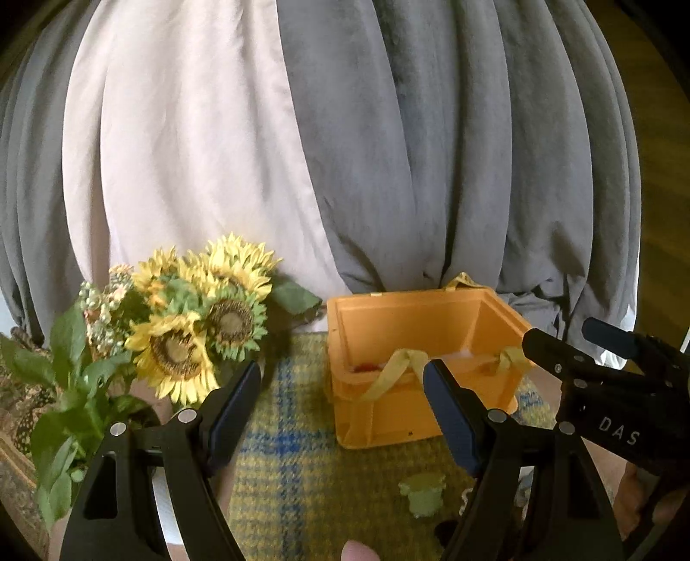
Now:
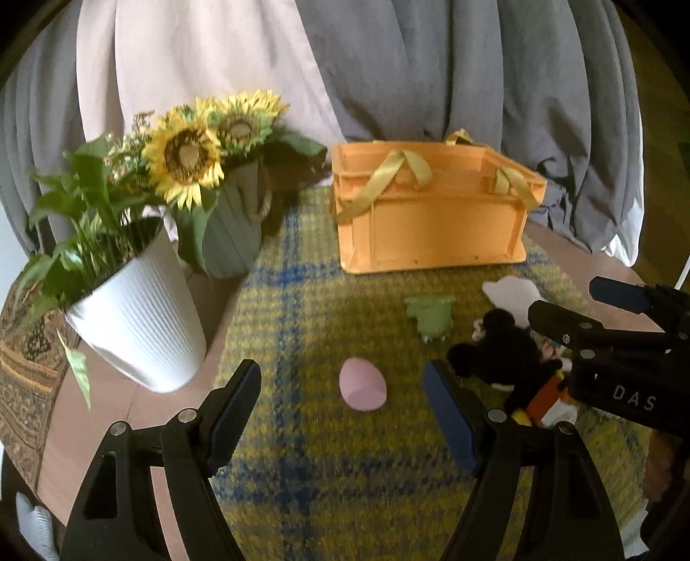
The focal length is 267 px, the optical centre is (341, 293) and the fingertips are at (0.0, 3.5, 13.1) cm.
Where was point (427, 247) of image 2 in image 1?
[422, 420]
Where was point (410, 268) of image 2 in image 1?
[405, 441]
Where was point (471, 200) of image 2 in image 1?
[470, 382]
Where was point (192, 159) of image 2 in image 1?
[181, 355]
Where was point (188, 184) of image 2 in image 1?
[180, 380]
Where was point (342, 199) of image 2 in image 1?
[341, 382]
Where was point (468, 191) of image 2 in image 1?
[468, 372]
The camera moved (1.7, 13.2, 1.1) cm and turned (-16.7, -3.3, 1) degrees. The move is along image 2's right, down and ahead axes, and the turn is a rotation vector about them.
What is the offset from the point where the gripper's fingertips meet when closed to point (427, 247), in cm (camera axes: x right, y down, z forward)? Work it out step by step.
Same point in image 1: (422, 420)
Lens distortion: too large to triangulate
Estimated depth ≈ 33.6 cm
Right of the camera ≈ 11.4 cm
Down from the camera ≈ -6.1 cm
Offset = (right, down, depth) − fingertips = (11.4, -6.1, 33.6) − (0.0, 3.5, 13.1) = (11.4, -9.6, 20.5) cm
Between the fingers? no
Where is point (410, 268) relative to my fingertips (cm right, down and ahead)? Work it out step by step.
Same point in image 1: (405, 441)
Lens distortion: too large to triangulate
Estimated depth ≈ 33.8 cm
Right of the camera ≈ 9.0 cm
Down from the camera ≈ -3.4 cm
Offset = (right, down, depth) − fingertips = (9.0, -3.4, 33.8) − (0.0, 3.5, 13.1) = (9.0, -6.9, 20.7) cm
Between the fingers? no
